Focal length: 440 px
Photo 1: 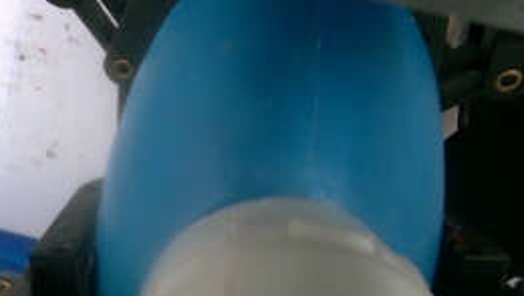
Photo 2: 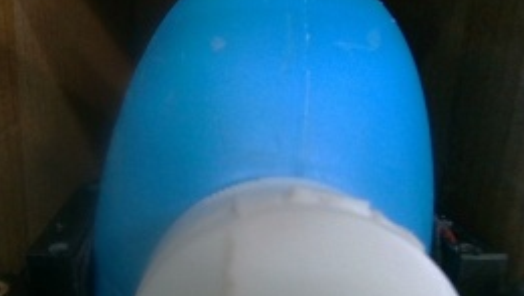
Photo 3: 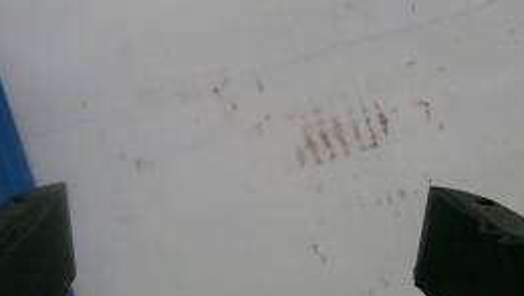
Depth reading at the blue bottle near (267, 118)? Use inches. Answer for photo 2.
About 2.5 inches from the camera.
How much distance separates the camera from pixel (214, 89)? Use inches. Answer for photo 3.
12.4 inches from the camera.
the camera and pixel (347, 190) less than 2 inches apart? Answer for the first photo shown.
no
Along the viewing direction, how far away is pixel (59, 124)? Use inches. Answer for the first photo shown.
About 12.8 inches from the camera.
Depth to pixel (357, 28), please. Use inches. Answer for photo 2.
Around 2.8 inches.
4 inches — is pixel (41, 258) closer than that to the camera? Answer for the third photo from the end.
yes
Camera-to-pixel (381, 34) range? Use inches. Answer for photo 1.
That's 2.9 inches.
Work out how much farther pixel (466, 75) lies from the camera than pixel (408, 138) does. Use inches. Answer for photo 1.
By about 1.2 inches.
